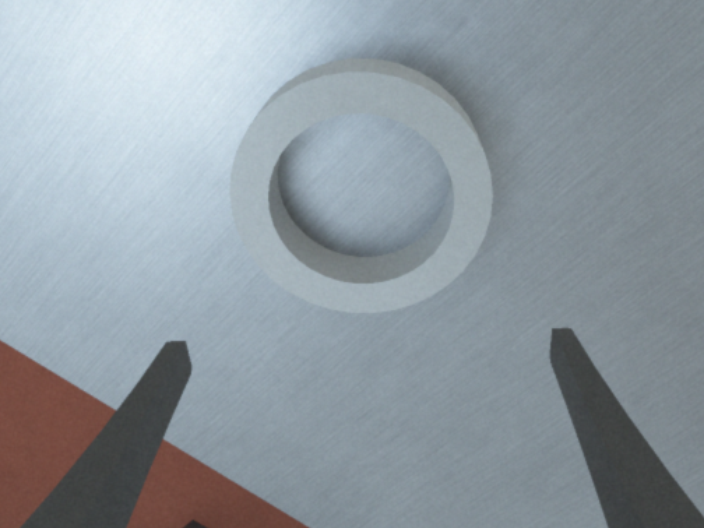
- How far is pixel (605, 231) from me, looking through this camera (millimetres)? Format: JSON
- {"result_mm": 279}
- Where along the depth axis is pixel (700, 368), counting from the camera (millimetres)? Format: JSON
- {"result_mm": 315}
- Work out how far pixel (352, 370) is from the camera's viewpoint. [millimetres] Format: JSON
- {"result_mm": 327}
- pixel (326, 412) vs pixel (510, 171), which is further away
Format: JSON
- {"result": "pixel (326, 412)"}
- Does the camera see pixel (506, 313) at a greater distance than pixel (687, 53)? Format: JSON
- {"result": true}
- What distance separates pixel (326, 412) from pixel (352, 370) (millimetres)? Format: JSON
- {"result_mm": 33}
